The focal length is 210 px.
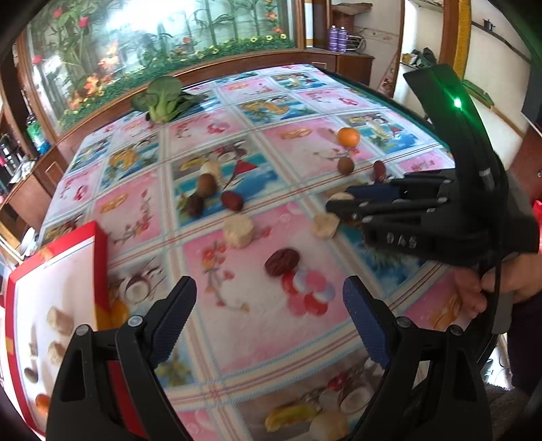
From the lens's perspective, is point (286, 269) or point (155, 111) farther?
point (155, 111)

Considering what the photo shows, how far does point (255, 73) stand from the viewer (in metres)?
0.50

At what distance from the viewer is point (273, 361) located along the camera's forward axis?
0.12 meters

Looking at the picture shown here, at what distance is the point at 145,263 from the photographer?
180mm

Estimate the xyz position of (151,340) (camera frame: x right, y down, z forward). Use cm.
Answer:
(-4.4, 4.4, 6.0)

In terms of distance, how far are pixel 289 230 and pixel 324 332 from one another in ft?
0.31

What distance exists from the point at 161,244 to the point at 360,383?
21.6 centimetres

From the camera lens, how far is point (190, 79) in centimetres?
94.8

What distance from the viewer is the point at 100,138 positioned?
40.1 cm

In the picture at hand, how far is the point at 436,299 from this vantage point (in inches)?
5.18

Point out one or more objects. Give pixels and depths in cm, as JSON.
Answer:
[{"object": "red tray", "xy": [98, 244], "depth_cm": 17.2}]

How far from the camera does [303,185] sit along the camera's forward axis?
0.742 feet

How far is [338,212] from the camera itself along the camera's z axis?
0.18 metres

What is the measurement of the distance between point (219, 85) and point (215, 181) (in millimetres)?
418

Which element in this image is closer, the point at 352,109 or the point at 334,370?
the point at 334,370

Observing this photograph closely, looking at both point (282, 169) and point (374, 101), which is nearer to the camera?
point (282, 169)

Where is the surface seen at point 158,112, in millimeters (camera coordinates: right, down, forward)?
(-228, -230, 344)

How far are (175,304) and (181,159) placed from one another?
24.5 cm
